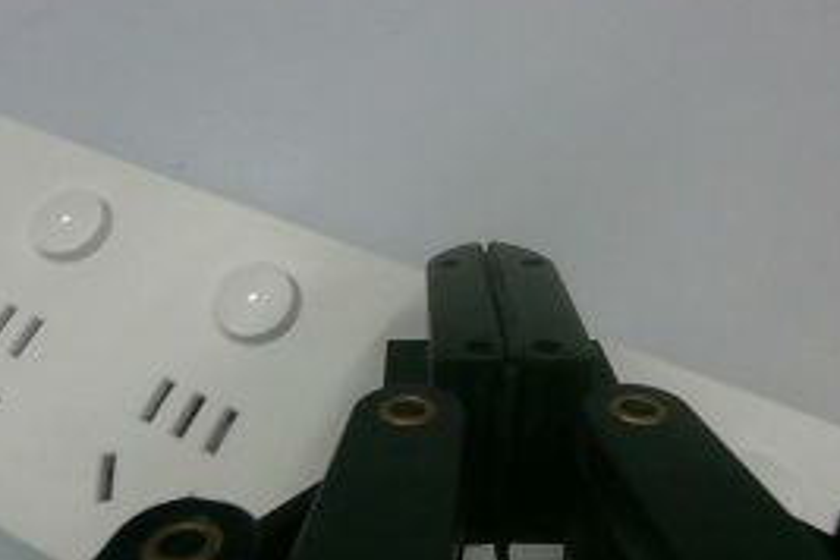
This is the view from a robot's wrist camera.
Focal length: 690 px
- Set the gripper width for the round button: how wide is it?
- about 15 millimeters
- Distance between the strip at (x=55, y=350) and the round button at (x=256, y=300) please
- about 37 millimeters
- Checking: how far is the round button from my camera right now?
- about 118 millimeters
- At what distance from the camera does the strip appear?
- about 120 millimeters
